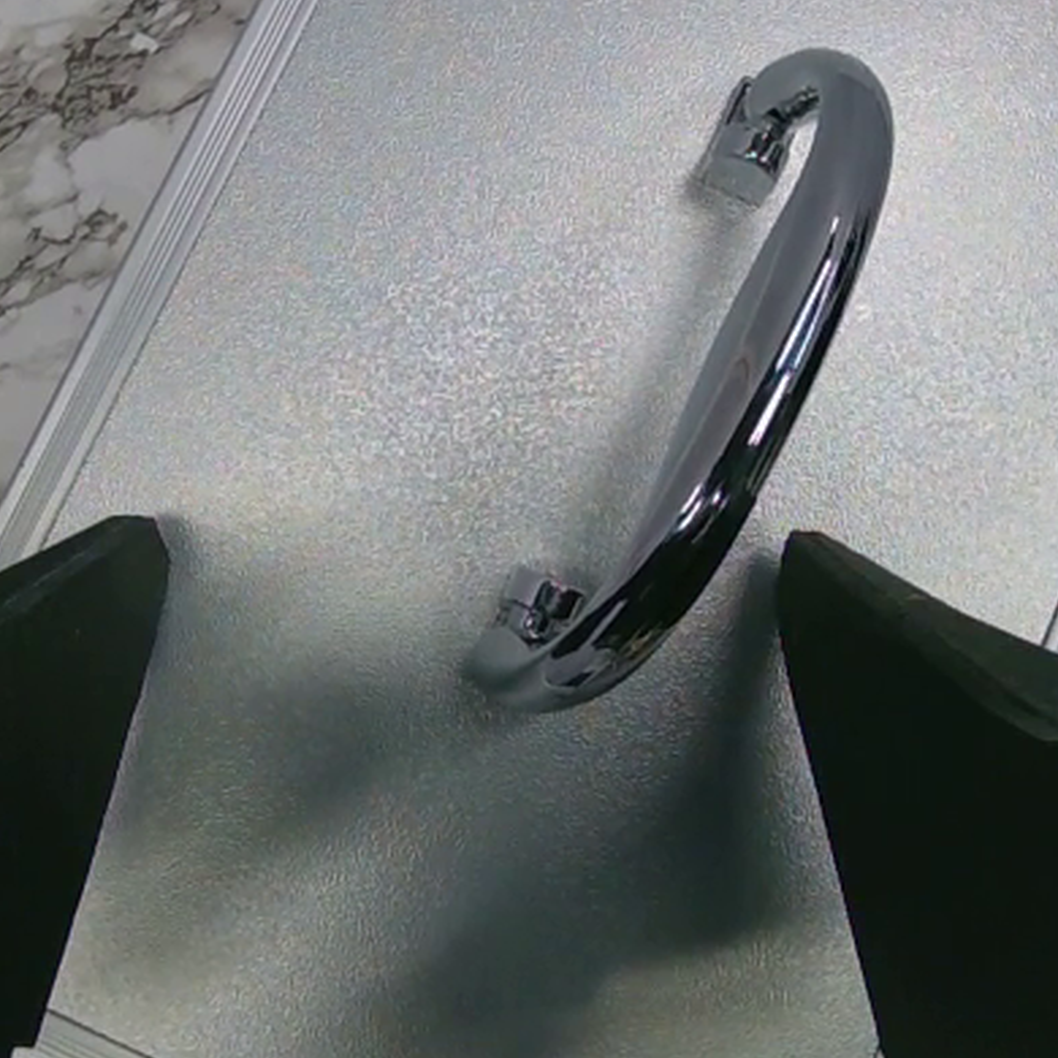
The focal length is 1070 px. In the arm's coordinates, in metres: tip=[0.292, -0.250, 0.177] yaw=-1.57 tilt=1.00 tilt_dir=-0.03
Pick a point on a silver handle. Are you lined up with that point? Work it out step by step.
Silver handle: pixel (560, 644)
Where the gripper would land, going straight down: (457, 559)
Gap right in the picture: about 0.012 m
Gap up in the picture: about -0.009 m
Picture right, in the arm's axes = (cos(yaw), sin(yaw)) = (cos(-1.57), sin(-1.57)) = (0.001, -1.000)
Picture up, in the arm's axes = (-sin(yaw), cos(yaw)) = (1.000, 0.001)
Move = gap right * picture right + gap up * picture up = 0.012 * (0.001, -1.000) + (-0.009) * (1.000, 0.001) = (-0.009, -0.012) m
Goal = tip + move = (0.292, -0.250) + (-0.009, -0.012) = (0.283, -0.262) m
Length of the move = sqrt((-0.009)^2 + (-0.012)^2) = 0.015 m
Lined up (within 0.02 m)? 0.015 < 0.02, so yes
